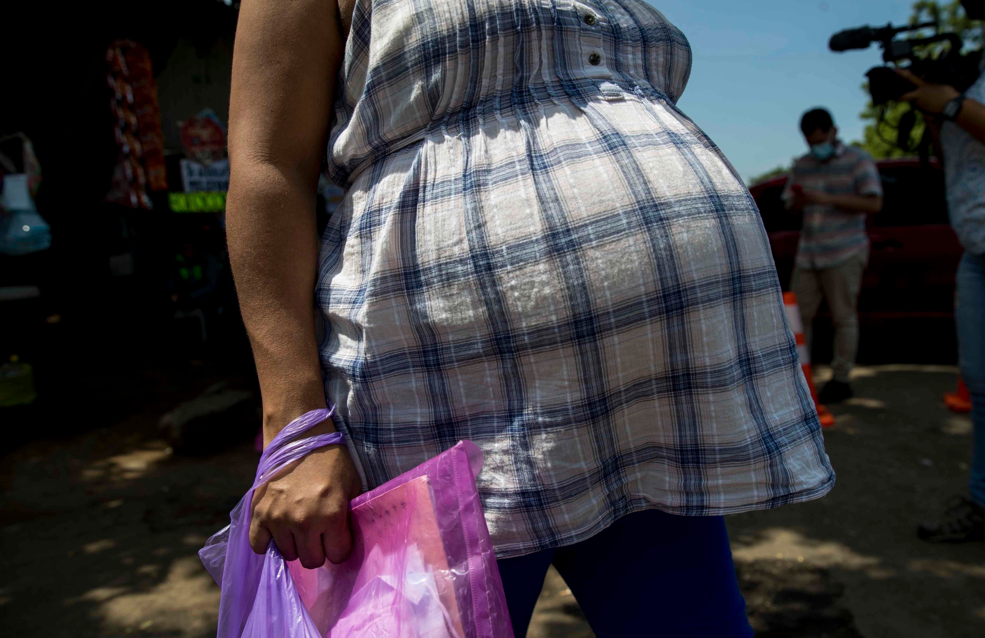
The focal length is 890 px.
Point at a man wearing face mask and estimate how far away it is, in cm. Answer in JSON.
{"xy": [833, 235], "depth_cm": 488.0}
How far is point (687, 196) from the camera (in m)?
1.80
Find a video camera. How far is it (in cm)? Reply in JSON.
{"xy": [906, 49], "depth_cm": 327.0}
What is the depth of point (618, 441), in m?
1.82
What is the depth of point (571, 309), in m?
1.77
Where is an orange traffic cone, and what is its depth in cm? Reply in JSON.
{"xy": [805, 356], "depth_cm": 461.0}
